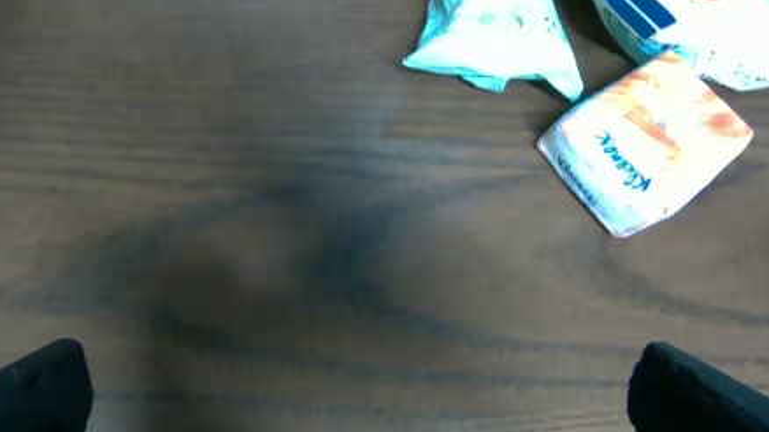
Find: distance between gripper tips and the tissue packet at 646,143. (Unit: centimeters) Number only.
19.1
